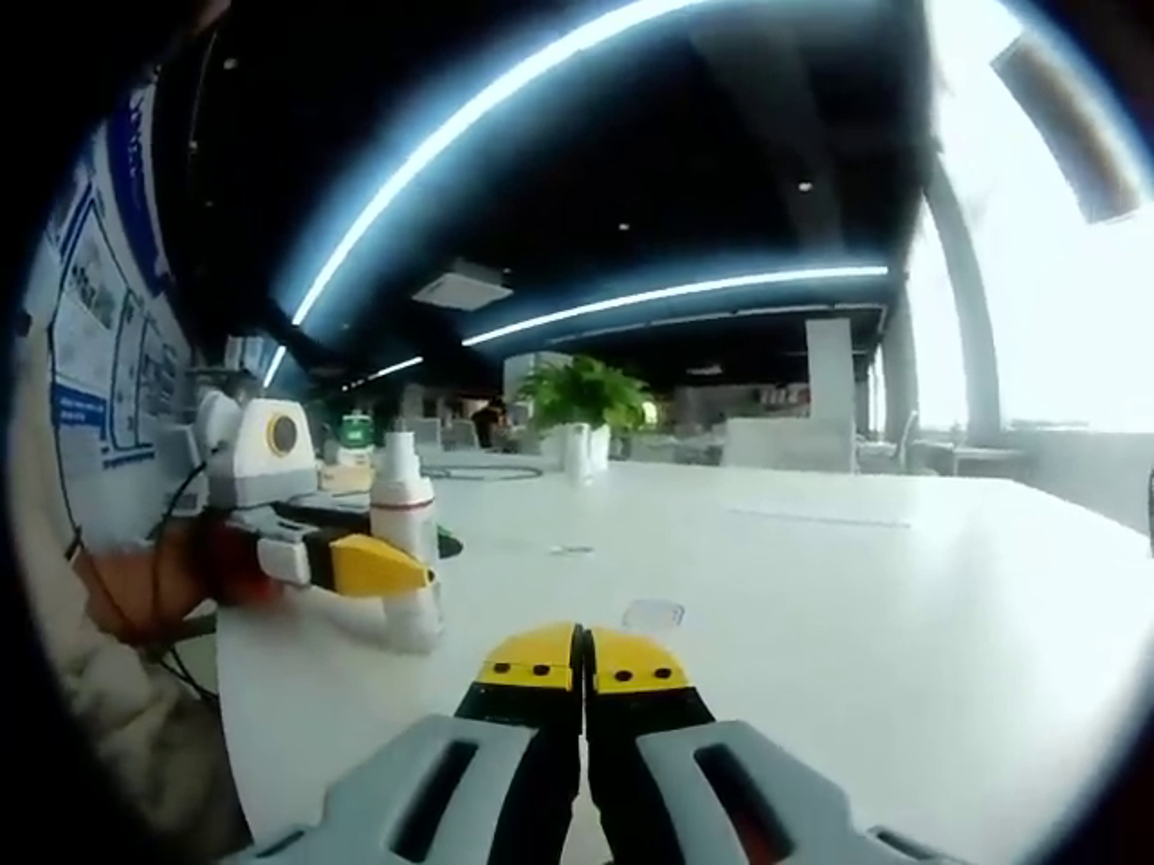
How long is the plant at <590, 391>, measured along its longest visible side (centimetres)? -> around 34.0 centimetres
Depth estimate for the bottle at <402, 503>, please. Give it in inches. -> around 6.4 inches
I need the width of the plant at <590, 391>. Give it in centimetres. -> around 16.5 centimetres
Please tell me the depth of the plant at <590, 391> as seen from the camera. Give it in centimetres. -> around 94.9 centimetres
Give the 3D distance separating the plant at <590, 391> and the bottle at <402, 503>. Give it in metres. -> around 0.809 metres
